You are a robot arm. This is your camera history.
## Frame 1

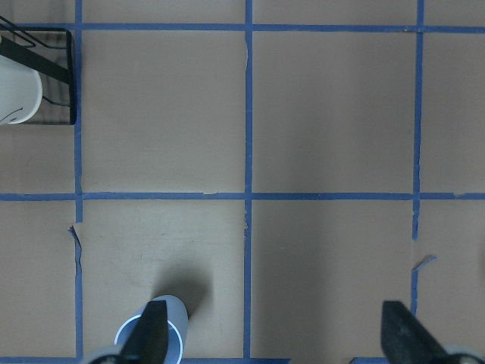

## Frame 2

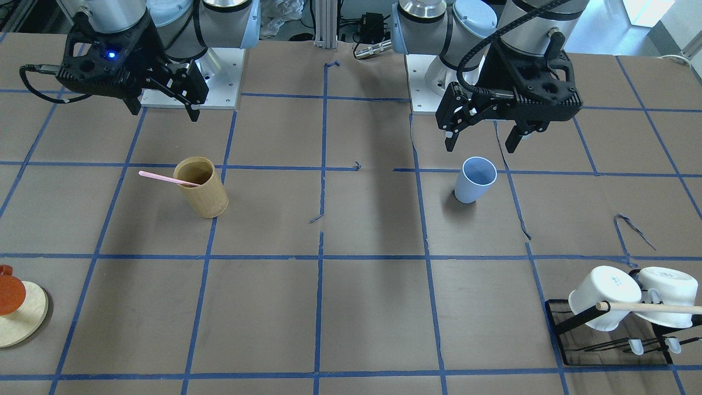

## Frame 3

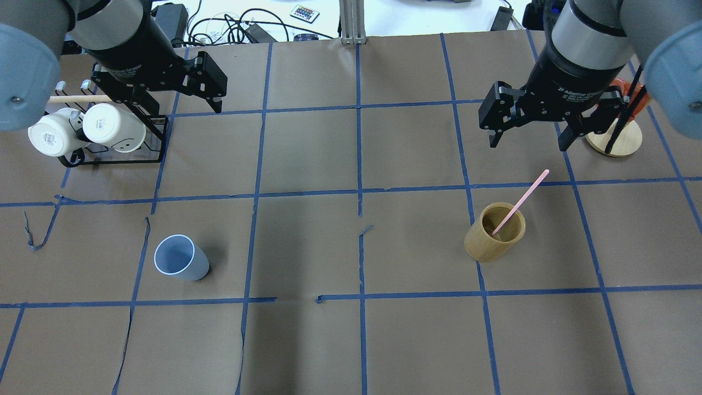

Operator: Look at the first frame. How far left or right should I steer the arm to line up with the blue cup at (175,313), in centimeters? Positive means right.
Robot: -10.2
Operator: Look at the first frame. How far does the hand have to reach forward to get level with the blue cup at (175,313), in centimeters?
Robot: 28.0
